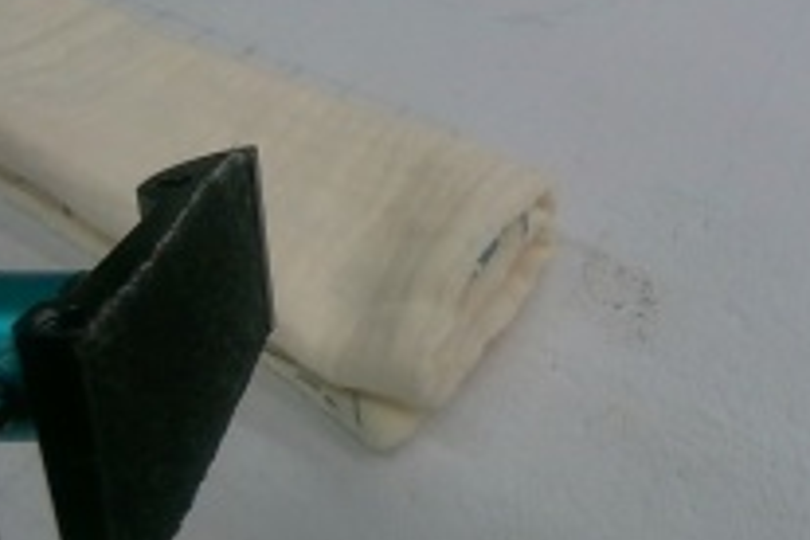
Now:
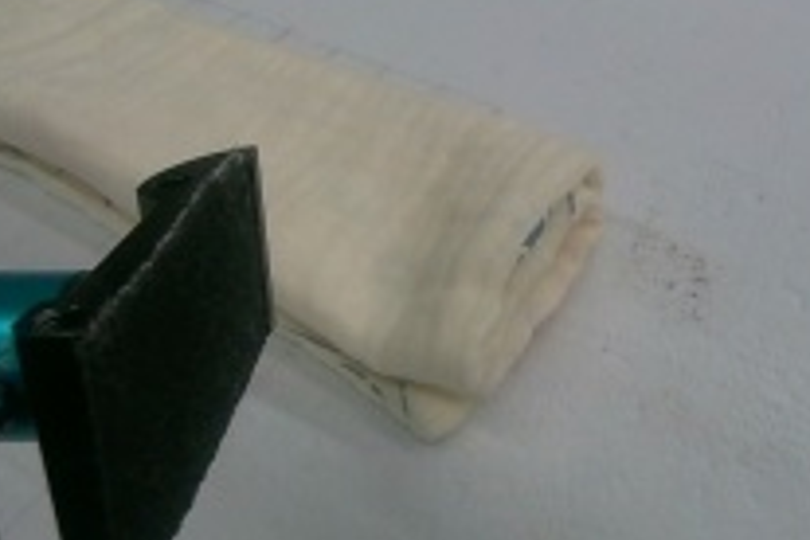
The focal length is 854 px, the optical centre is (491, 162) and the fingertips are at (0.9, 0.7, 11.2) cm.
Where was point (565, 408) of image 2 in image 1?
[513, 422]
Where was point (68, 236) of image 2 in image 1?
[26, 244]
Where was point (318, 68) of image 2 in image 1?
[282, 86]
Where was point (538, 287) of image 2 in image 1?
[490, 304]
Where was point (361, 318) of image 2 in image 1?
[318, 330]
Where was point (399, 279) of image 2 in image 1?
[356, 293]
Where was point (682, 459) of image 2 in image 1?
[625, 473]
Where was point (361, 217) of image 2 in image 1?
[320, 231]
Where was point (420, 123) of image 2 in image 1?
[381, 142]
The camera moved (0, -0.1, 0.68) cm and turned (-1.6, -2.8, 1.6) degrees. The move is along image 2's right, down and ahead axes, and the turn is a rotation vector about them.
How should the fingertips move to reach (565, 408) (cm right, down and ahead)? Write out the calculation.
In image 1: (513, 422)
Lens distortion: small, but there's too little parallax to triangulate reliably
Depth by eye: about 17.7 cm
Right of the camera = (x - centre x) * depth / focal length = (565 - 491) * 17.7 / 854 = 1.5 cm
Down from the camera = (y - centre y) * depth / focal length = (408 - 162) * 17.7 / 854 = 5.1 cm
From the fingertips = (right, down, depth) - fingertips = (1.5, 5.1, 17.7) - (0.9, 0.7, 11.2) = (0.6, 4.4, 6.5) cm
Between the fingers? no
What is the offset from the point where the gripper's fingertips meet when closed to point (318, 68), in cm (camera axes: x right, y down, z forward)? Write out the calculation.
In image 1: (282, 86)
Lens distortion: small
Corrected for the turn = (282, 86) rotated by (1.6, 2.8, -1.6) degrees = (323, 68)
Disparity in x = 323 - 318 = 5 px, too small to triangulate
Depth by eye: about 22.7 cm
Right of the camera = (x - centre x) * depth / focal length = (318 - 491) * 22.7 / 854 = -4.6 cm
Down from the camera = (y - centre y) * depth / focal length = (68 - 162) * 22.7 / 854 = -2.5 cm
From the fingertips = (right, down, depth) - fingertips = (-4.6, -2.5, 22.7) - (0.9, 0.7, 11.2) = (-5.5, -3.2, 11.5) cm
Between the fingers? no
